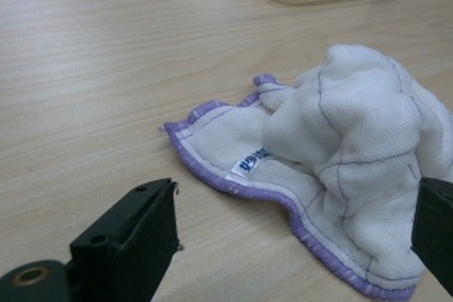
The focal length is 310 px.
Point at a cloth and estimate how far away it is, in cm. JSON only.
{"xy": [327, 145], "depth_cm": 14.3}
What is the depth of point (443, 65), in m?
0.289
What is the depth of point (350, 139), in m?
0.133
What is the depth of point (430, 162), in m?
0.147
